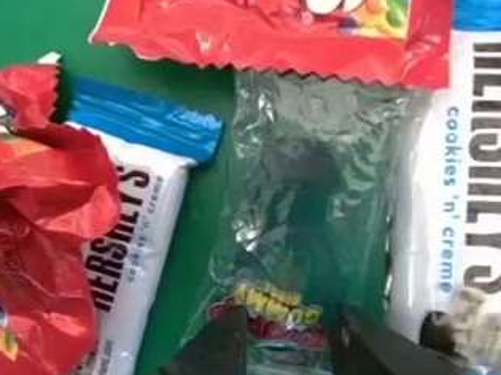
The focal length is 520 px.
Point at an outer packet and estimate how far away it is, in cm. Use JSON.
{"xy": [344, 18], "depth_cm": 9.6}
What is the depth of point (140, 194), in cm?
10.8
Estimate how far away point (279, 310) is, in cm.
10.0
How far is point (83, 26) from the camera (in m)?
0.120
